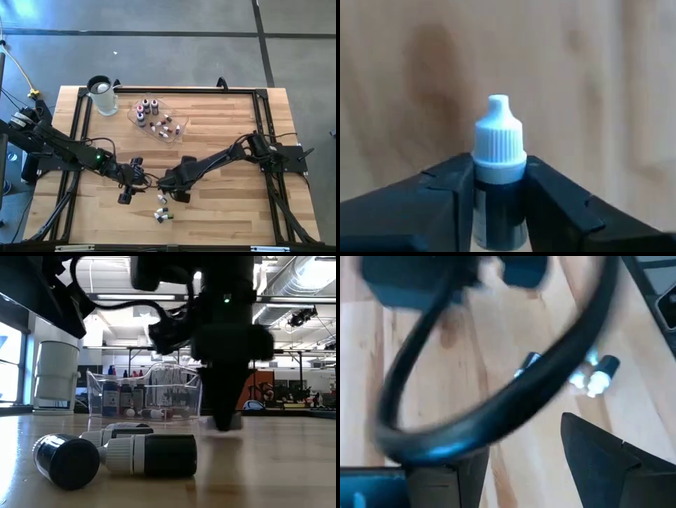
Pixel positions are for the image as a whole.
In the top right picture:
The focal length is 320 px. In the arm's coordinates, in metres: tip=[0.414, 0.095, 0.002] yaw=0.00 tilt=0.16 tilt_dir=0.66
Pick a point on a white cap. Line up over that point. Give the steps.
White cap: at (499, 136)
Going straight down, the gripper lands at: (500, 168)
Gap right in the picture ≈ -0.005 m
Gap up in the picture ≈ 0.017 m
Picture right, in the arm's axes = (cos(yaw), sin(yaw)) = (cos(0.00), sin(0.00)) = (1.000, 0.000)
Picture up, in the arm's axes = (-sin(yaw), cos(yaw)) = (0.000, 1.000)
Move = gap right × picture right + gap up × picture up = -0.005 × (1.000, 0.000) + 0.017 × (0.000, 1.000) = (-0.005, 0.017) m
Target = tip + move = (0.414, 0.095) + (-0.005, 0.017) = (0.409, 0.112) m
Distance to move = √((-0.005)² + 0.017²) = 0.018 m
Lined up already (within 0.02 m)? 0.018 < 0.02, so yes
